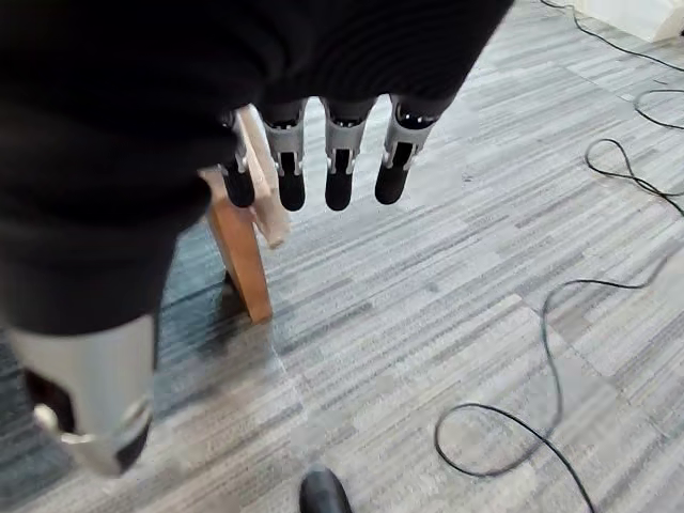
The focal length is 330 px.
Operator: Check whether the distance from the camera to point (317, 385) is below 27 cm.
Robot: no
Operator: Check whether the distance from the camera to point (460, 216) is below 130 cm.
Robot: yes
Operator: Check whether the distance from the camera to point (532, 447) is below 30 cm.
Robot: no
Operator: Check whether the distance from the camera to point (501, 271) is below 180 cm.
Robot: yes
